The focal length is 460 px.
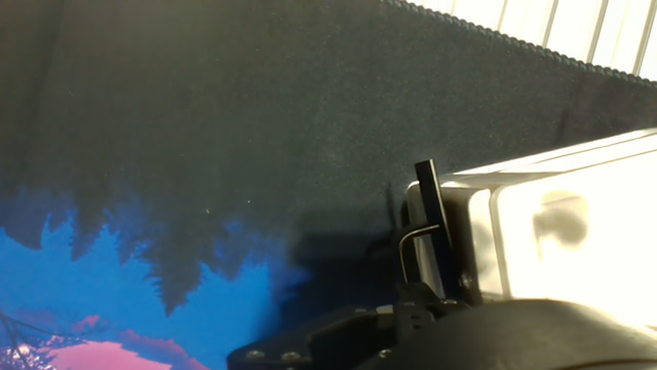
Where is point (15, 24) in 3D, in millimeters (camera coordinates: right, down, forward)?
(-263, -134, 381)

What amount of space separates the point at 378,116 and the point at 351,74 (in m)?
0.043

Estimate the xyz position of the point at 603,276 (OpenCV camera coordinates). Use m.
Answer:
(0.124, 0.042, 0.216)

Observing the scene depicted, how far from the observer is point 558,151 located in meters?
0.414

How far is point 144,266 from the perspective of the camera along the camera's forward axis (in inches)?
15.48

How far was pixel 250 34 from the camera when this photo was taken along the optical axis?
0.395m

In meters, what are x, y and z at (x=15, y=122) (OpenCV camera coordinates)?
(-0.263, -0.053, 0.383)

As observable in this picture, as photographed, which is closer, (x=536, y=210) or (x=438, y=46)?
(x=536, y=210)

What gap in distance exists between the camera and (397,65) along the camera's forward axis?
40.4 centimetres

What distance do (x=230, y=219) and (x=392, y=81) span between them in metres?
0.184

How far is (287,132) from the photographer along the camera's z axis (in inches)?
15.71

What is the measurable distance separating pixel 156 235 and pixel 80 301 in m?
0.082

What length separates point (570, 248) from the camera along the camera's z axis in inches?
8.44

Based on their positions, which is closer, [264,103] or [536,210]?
[536,210]

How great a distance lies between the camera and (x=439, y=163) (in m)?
0.408

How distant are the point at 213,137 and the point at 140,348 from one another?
189 mm

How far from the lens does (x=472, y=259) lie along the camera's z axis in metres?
0.223

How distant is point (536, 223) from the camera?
213 millimetres

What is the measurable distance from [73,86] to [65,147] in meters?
0.051

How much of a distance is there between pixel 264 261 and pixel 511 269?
0.774ft
